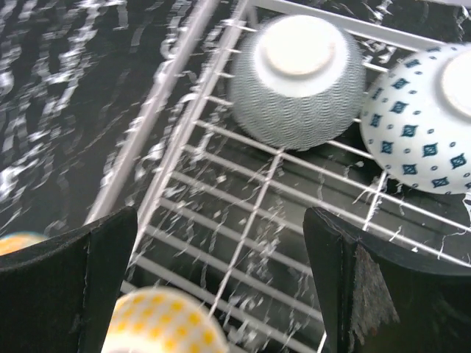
Q: Estimate the left/right move needed to align the gripper with the blue-dotted bowl at [416, 114]. Give it in centimeters. Return JSON. Count left as positive.
A: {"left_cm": -13.0}
Q: Determine the axial distance between the fingertips and the blue-dotted bowl at [416, 114]. Give it in centimeters. Return JSON.
A: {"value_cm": 7.1}
Q: Q: how far are the fingertips from the dotted bowl at [159, 320] (centimeters)? Return JSON.
A: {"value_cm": 11.0}
